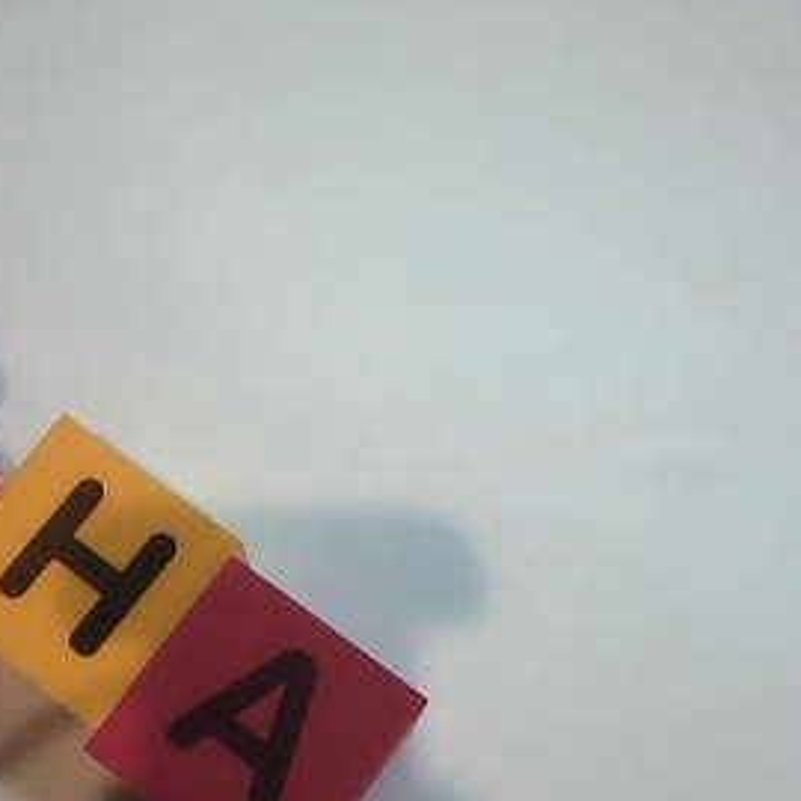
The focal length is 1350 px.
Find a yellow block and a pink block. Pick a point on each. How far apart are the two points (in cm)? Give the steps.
Yellow block: pixel (87, 556), depth: about 28.4 cm
Pink block: pixel (259, 725), depth: about 27.2 cm
Gap in the image plane: about 4.9 cm
Depth gap = 28.4 - 27.2 = 1.2 cm
Distance = sqrt(gap in the image plane^2 + depth gap^2) = sqrt(4.9^2 + 1.2^2) = 5.0 cm
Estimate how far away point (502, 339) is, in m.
0.345
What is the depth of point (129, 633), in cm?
27.9
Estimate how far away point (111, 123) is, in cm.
36.9
